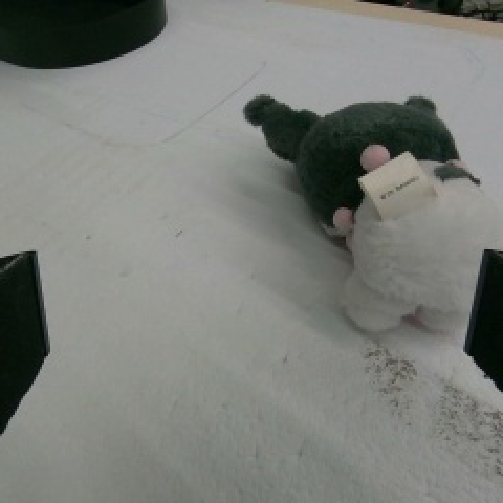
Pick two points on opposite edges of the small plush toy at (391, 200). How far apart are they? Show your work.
Actual span: about 9.4 cm
Opposite edges: (343, 108), (458, 327)
Span in pixels = sqrt((458 - 343)^2 + (327 - 108)^2) = 247 px
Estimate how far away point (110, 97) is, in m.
0.313
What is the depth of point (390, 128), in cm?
16.9
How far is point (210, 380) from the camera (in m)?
0.162
